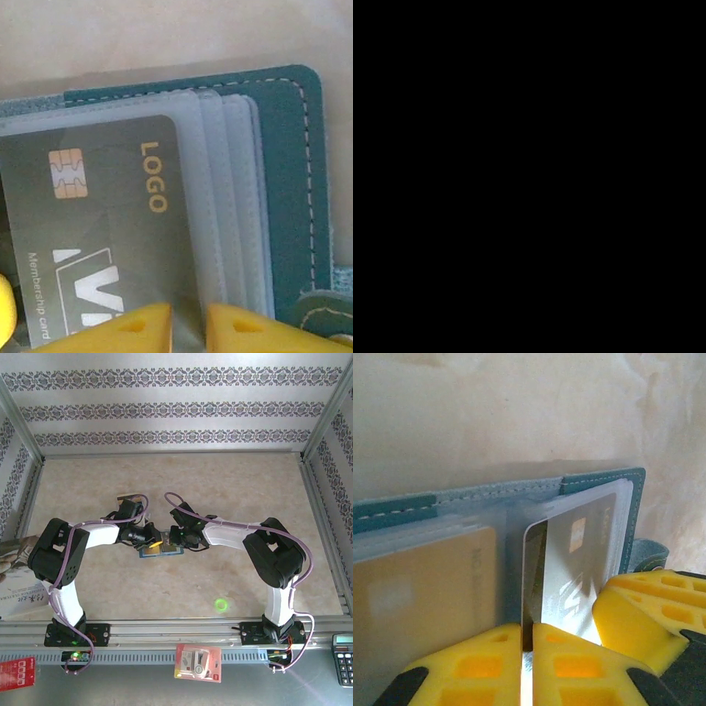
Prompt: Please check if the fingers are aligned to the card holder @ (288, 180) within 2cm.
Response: no

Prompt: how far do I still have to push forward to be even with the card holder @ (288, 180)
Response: about 0.5cm

